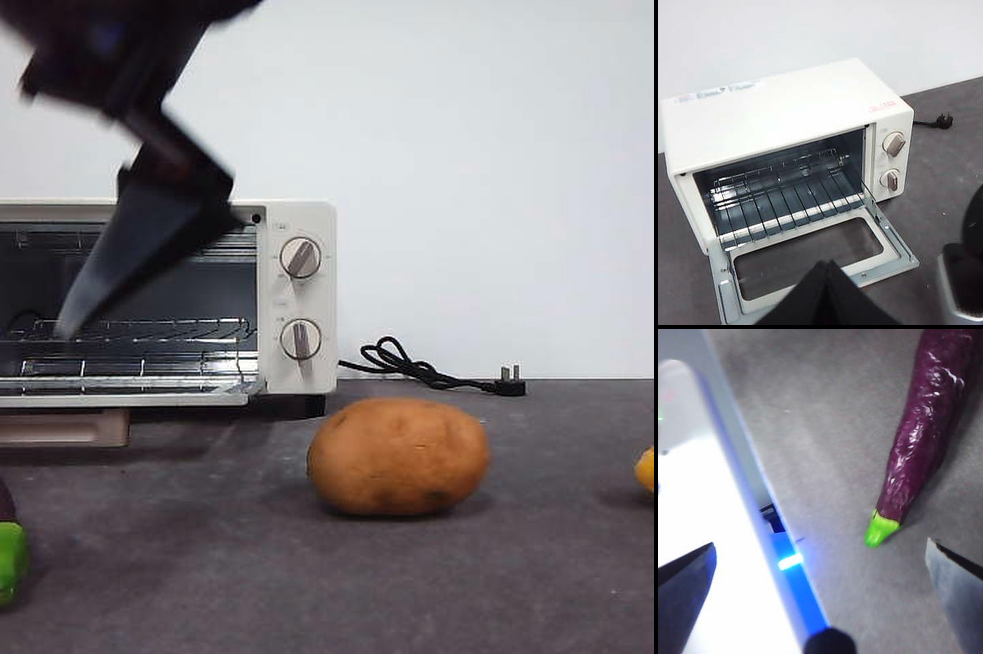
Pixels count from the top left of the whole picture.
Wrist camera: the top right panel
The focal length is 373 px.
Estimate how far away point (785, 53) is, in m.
0.808
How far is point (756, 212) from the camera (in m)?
0.648
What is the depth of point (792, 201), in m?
0.668
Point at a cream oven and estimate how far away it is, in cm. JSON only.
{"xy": [779, 108], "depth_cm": 57.4}
